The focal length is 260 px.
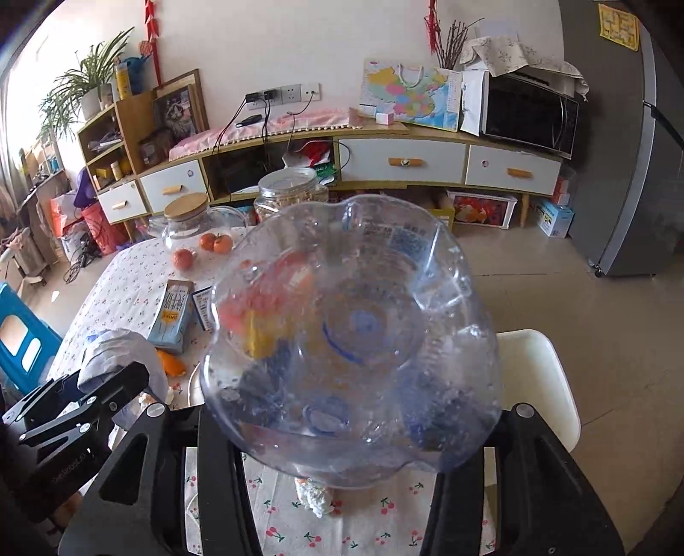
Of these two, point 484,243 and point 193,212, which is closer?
point 193,212

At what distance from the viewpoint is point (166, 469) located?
46 mm

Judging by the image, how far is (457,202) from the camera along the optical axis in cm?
100.8

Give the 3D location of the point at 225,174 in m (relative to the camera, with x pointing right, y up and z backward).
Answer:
(-0.480, 0.429, -0.946)

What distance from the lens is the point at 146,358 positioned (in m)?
0.138

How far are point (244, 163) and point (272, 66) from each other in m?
0.476

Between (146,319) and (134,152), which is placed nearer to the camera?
(146,319)

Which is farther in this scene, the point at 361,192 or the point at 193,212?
the point at 361,192

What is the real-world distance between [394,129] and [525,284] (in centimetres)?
72.0

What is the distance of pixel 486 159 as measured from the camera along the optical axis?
0.819 m

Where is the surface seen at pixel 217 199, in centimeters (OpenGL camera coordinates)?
(-52.9, 33.5, -99.4)

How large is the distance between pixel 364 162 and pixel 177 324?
0.809 m

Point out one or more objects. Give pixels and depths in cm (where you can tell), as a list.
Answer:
- crushed clear plastic bottle (350, 342)
- white chair seat (535, 376): 34.7 cm

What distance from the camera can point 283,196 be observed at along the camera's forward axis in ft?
1.095

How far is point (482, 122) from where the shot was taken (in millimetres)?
708

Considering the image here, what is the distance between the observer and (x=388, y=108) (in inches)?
35.60

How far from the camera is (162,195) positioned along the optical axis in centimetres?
95.7

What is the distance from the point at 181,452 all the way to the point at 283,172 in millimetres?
378
